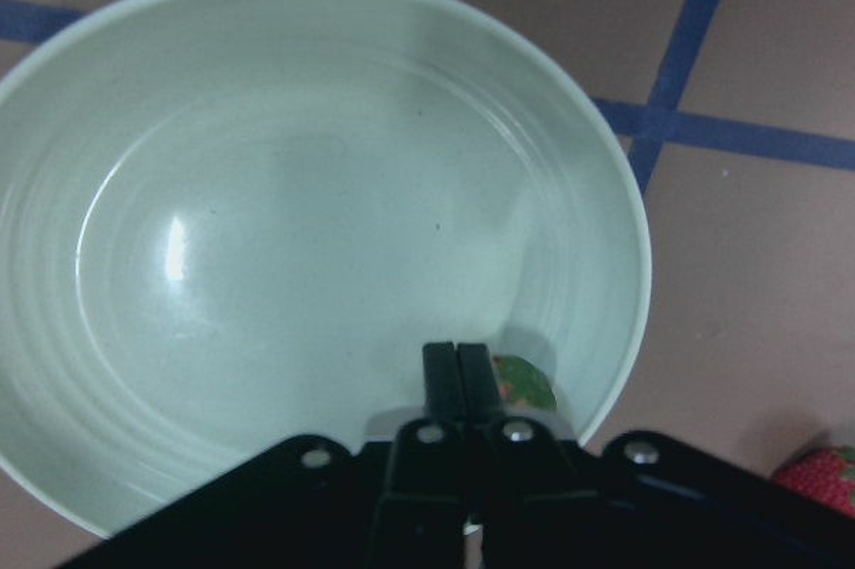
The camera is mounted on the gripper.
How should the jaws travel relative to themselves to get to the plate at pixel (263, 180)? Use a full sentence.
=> The gripper-frame move from the fingertips to the plate is 53 mm left, 44 mm up and 35 mm forward.
